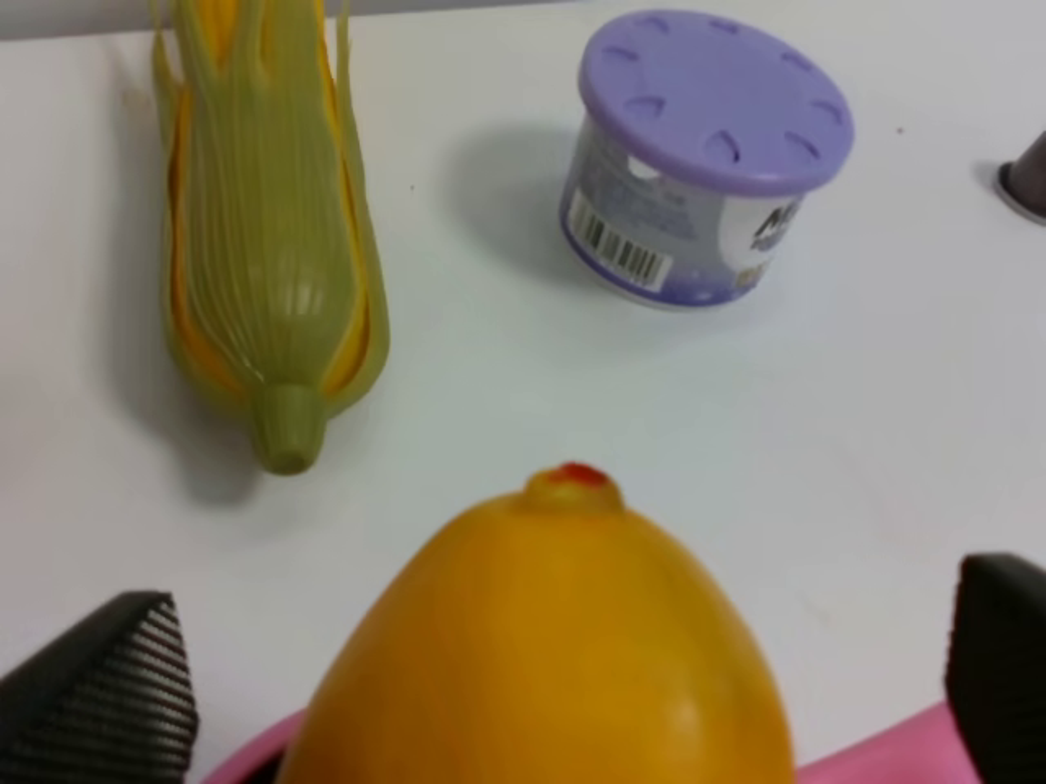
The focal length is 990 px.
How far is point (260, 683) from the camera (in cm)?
17.5
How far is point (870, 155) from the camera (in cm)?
35.1
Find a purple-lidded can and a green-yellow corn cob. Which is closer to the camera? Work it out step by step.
Purple-lidded can: pixel (703, 155), depth ≈ 23.6 cm
Green-yellow corn cob: pixel (270, 278), depth ≈ 19.1 cm
Comparison: 19.1 < 23.6
Answer: green-yellow corn cob
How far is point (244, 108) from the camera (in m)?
0.211
